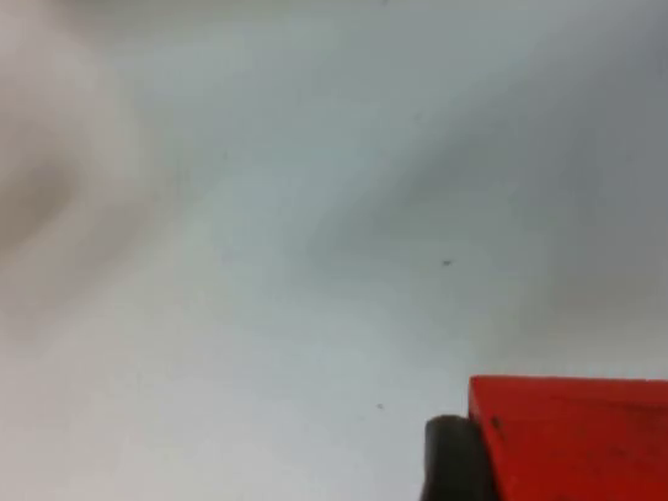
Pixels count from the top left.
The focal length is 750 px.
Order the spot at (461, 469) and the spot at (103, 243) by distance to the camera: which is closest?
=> the spot at (461, 469)
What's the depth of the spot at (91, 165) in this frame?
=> roughly 21.6cm
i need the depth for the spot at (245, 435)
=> roughly 22.1cm
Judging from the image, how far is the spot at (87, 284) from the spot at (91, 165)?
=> roughly 3.5cm
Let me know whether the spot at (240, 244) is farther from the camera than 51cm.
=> no
